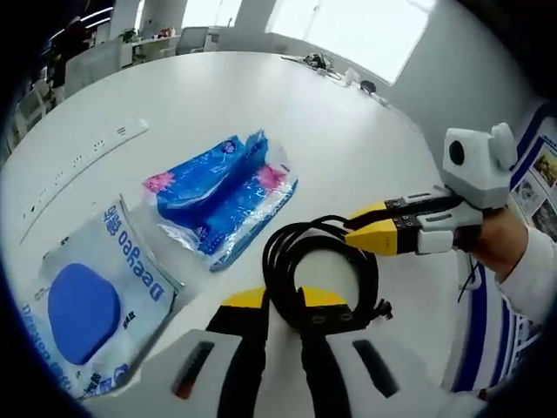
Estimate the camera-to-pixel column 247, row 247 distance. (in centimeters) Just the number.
14.8
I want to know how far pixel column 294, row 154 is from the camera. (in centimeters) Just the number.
24.2
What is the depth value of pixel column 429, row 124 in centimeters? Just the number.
130.7
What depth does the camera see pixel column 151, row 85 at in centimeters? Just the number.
27.3
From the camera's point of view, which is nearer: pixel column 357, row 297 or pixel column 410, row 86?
pixel column 357, row 297
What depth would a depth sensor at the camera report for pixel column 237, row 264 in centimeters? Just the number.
13.7
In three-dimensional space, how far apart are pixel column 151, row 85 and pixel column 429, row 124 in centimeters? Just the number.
217.5
